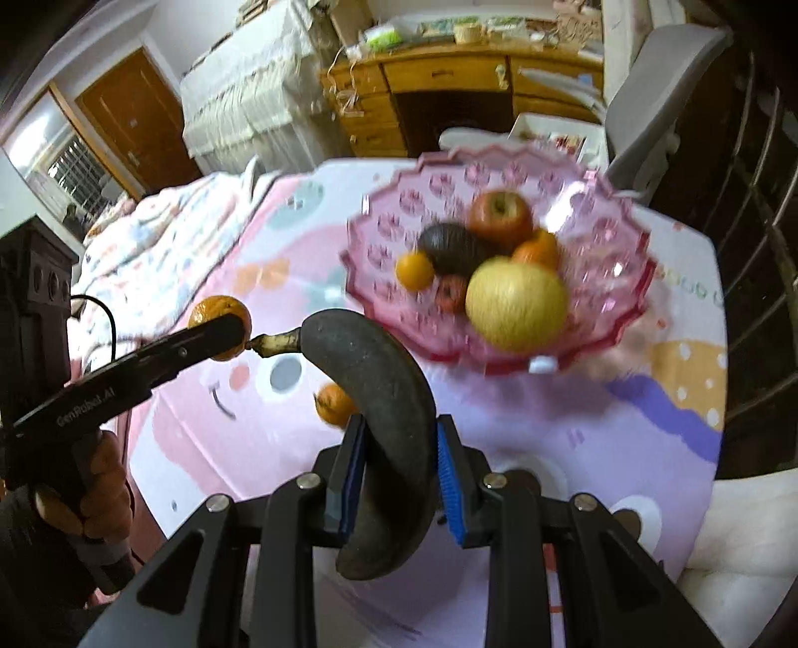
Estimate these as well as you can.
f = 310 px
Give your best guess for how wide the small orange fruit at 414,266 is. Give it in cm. roughly 3.2 cm
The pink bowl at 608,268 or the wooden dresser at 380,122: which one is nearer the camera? Closer: the pink bowl
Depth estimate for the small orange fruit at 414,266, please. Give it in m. Somewhere near 0.246 m.
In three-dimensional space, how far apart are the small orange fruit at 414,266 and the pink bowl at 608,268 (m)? I'd say 0.173 m.
